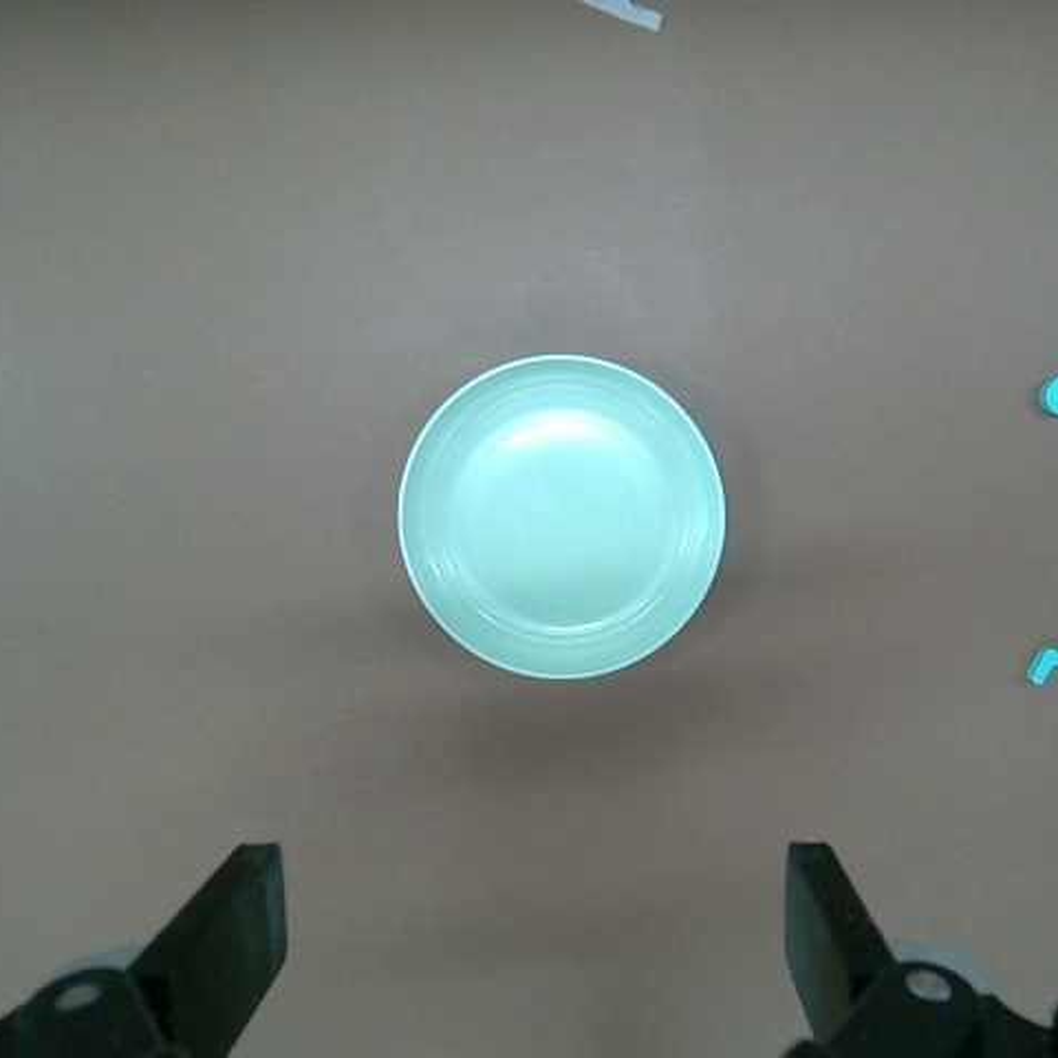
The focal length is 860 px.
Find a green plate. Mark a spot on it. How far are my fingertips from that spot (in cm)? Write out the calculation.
Where the fingertips would meet: at (537, 861), depth ≈ 16.4 cm
Green plate: at (563, 505), depth ≈ 53.2 cm
Forward = object depth − fingertip depth = 53.2 − 16.4 = 36.8 cm
Right of the fingertips ≈ -0.7 cm
Down from the fingertips ≈ -8.3 cm
Straight-line distance = √(forward² + right² + down²) = √(36.8² + (-0.7)² + (-8.3)²) = 37.7 cm
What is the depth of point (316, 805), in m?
0.56
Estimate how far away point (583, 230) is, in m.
0.52
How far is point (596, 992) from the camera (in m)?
0.58
